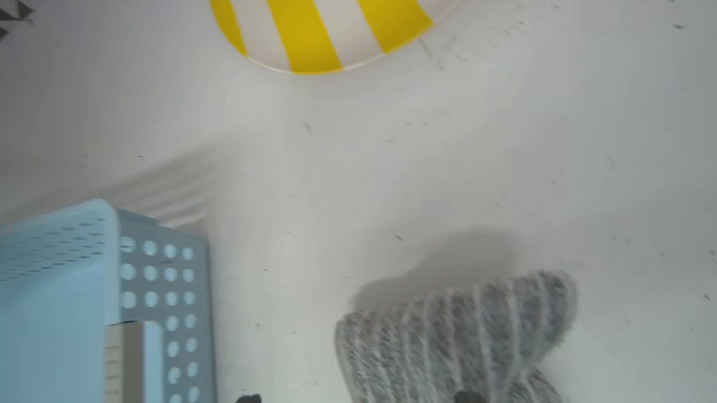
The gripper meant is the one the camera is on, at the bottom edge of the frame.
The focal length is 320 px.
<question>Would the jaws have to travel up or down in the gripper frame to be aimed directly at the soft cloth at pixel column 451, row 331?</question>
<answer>down</answer>
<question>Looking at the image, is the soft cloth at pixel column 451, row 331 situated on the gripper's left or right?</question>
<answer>right</answer>
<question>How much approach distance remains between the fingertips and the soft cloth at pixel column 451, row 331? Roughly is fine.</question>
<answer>about 5 centimeters</answer>
